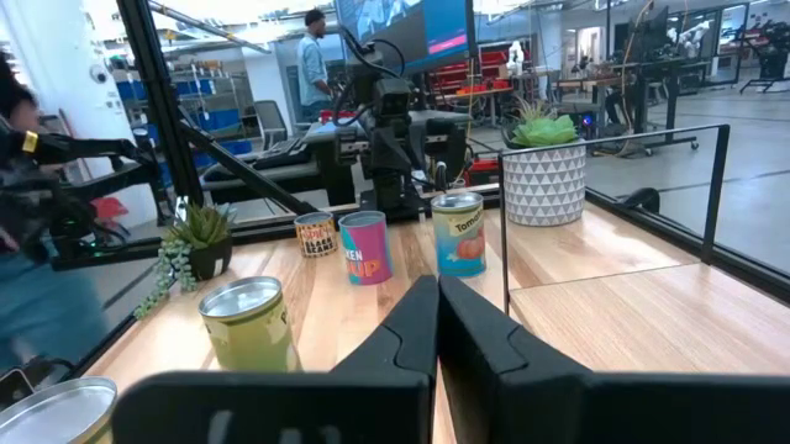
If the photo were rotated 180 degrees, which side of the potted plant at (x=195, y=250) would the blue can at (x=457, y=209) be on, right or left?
Left.
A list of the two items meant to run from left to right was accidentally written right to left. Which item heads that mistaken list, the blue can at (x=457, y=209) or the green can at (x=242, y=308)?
The blue can.
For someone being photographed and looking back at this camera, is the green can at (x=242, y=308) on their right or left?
Right.
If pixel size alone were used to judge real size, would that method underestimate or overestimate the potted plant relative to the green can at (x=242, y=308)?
Underestimate.
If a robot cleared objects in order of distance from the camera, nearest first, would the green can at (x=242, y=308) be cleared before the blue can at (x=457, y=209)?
Yes.
